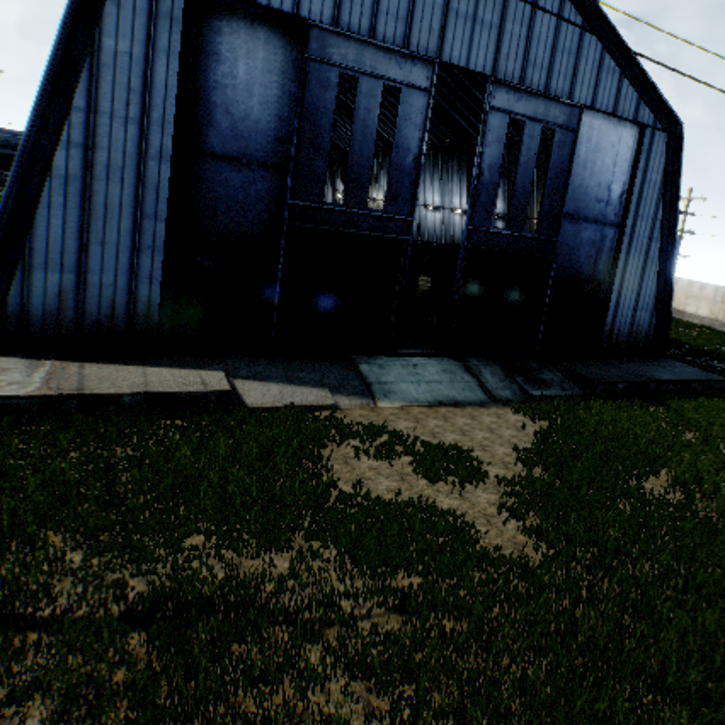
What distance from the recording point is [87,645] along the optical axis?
7.34 metres

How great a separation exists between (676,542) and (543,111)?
1585 centimetres

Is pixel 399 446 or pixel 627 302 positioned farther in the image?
pixel 627 302

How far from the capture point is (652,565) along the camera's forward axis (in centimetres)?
1024

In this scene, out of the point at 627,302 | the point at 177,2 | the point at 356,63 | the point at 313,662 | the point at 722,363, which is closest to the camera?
the point at 313,662

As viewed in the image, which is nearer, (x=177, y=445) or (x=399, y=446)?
(x=177, y=445)

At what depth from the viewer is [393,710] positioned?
710cm

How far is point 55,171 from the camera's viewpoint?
1479 centimetres

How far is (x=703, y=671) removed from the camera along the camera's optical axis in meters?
7.86

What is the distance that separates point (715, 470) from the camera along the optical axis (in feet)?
46.8

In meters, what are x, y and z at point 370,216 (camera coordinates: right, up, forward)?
(0.30, 5.07, 18.33)

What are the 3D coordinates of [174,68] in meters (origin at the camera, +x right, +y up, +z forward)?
(-5.27, 8.31, 14.93)

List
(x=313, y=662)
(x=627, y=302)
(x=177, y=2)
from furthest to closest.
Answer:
(x=627, y=302) > (x=177, y=2) > (x=313, y=662)

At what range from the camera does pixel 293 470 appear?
12.1 m

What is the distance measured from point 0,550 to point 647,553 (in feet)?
35.4

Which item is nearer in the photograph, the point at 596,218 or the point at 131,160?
the point at 131,160

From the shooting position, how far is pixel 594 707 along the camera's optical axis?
727cm

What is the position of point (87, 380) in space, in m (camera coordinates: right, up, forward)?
(-6.80, -0.33, 14.46)

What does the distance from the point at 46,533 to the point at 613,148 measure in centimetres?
2306

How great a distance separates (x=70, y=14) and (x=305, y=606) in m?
14.7

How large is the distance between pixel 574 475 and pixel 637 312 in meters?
15.2

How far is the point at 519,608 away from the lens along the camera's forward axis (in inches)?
335

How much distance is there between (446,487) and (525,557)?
3142 mm
